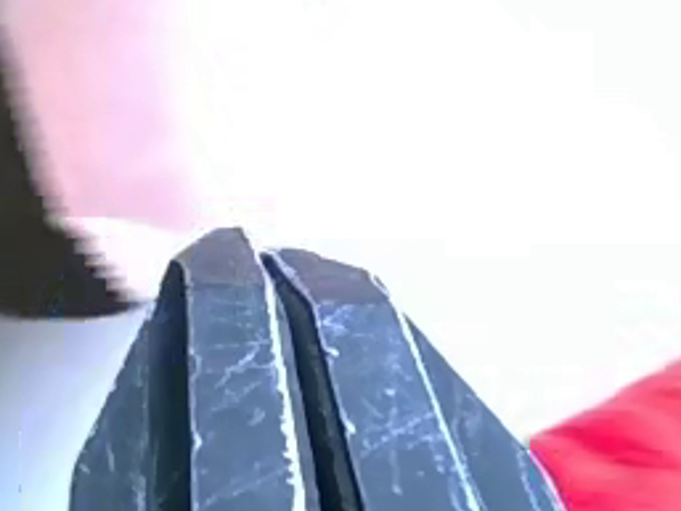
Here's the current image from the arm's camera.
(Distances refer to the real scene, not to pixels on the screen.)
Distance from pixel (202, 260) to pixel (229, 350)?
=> 1.4 centimeters
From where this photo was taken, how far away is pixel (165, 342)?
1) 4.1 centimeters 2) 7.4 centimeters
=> 2
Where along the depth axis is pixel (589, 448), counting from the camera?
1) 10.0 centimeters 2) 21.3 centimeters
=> 2
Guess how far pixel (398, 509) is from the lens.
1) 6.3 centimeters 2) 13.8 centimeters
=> 1
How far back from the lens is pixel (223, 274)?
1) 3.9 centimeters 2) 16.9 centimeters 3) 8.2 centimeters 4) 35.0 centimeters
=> 3
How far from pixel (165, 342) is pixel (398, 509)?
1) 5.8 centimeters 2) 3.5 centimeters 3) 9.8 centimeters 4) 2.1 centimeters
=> 4
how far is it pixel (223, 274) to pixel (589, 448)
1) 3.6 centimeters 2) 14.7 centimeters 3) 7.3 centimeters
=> 2
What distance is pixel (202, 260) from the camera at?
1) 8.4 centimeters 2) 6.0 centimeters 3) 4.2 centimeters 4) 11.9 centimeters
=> 1
